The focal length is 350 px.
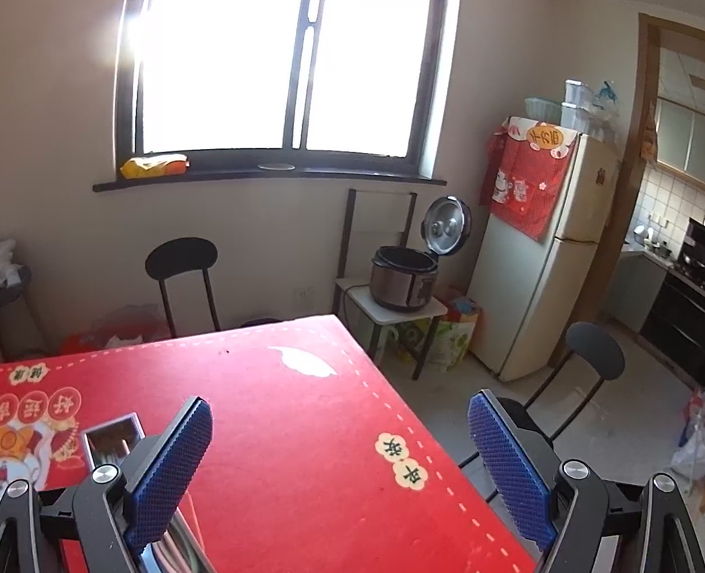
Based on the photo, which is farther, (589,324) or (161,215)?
(161,215)

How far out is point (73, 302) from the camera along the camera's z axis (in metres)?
1.07

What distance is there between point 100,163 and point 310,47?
94.4 cm

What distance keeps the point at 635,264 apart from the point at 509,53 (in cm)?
224.3

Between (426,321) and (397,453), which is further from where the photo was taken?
(426,321)

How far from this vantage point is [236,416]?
0.51 m

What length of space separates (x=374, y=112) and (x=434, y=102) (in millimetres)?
327

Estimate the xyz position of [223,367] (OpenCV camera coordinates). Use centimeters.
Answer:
(-23.9, 14.9, 60.6)

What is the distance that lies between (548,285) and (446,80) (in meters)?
1.11

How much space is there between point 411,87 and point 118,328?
173.6 centimetres

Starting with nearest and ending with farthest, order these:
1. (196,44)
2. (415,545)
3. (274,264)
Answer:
1. (415,545)
2. (196,44)
3. (274,264)

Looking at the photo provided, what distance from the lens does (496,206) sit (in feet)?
5.64

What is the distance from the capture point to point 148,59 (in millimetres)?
951

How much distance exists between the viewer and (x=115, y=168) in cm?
99.9

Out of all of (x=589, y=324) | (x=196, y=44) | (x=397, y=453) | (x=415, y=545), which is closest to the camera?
(x=415, y=545)

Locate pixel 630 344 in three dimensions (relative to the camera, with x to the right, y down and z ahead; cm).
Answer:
(262.5, 48.9, 251.2)

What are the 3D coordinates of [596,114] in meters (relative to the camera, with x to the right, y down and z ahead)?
(1.161, -0.833, 1.226)

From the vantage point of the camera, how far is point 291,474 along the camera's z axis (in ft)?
1.43

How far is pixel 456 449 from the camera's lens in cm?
138.7

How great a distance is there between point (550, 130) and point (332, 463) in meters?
1.63

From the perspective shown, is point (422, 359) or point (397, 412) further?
point (422, 359)

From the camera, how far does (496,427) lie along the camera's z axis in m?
0.10

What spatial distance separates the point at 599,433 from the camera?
5.086 feet
